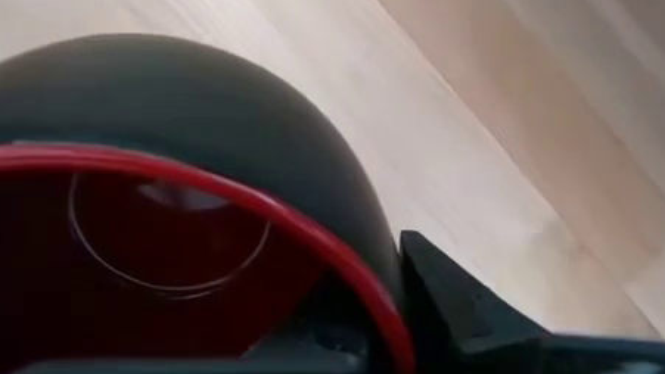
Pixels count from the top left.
Input: Tell me how far into the scene the point at 93,259 sits, measured from the camera. Report lengths in cm.
Output: 14.0 centimeters
Input: the point at 477,273 further than 10 centimeters from cam
(yes/no)
Output: yes
Input: What's the z-distance of the point at 207,139 from the camera? Report lengths in cm.
Output: 6.5 centimeters
Input: i need the depth for the point at 553,153
Report lengths in cm.
Output: 22.9 centimeters
Input: How far back from the lens is the point at 543,209? Report lengths in cm.
Output: 22.8 centimeters
Input: what depth is the point at 179,323 at
Report lengths in cm.
Output: 14.3 centimeters
